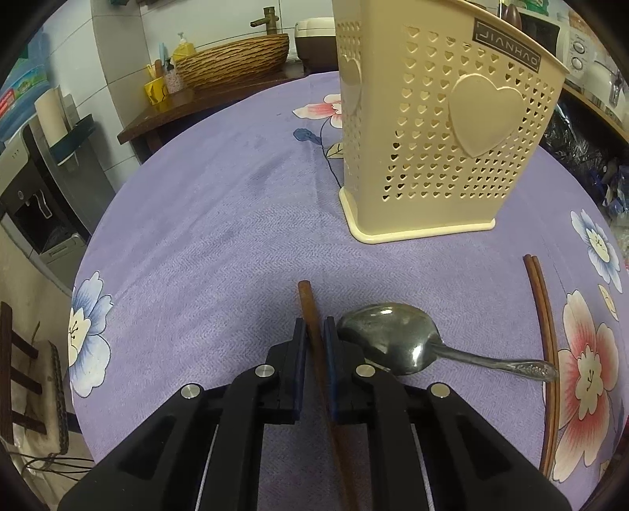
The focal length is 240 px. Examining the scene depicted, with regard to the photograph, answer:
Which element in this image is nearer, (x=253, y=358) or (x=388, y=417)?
(x=388, y=417)

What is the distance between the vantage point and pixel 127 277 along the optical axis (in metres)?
0.15

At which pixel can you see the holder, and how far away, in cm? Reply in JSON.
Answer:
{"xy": [436, 130], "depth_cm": 9.2}

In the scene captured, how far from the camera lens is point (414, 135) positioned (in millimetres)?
96

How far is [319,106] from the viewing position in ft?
1.00

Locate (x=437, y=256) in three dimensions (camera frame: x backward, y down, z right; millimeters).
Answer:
(-151, -5, 84)

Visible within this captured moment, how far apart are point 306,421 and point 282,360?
4.3 centimetres

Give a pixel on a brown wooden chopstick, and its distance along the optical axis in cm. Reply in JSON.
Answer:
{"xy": [308, 304], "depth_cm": 13.0}

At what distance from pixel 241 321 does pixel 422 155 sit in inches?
5.30

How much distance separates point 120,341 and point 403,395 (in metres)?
0.17

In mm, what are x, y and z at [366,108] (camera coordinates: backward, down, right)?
(-88, -69, 22)

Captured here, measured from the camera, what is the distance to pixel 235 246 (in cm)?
16.2

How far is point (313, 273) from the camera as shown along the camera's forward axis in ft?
0.49

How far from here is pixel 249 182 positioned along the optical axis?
0.664 feet

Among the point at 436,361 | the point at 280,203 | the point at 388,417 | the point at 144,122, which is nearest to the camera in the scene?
the point at 388,417

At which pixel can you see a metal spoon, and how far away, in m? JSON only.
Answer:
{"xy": [397, 338], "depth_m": 0.104}

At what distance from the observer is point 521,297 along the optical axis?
12.8 centimetres

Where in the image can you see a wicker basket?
(231, 58)

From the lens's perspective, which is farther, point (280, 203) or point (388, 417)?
point (280, 203)

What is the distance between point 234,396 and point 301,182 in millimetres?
174

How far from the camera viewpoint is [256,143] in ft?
0.81
